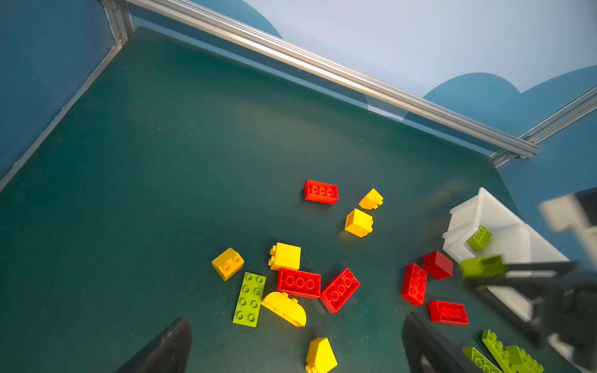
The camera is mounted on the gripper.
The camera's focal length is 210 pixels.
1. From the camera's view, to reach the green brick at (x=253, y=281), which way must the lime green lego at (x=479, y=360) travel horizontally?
Left
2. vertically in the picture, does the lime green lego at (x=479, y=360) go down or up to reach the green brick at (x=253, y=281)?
Up
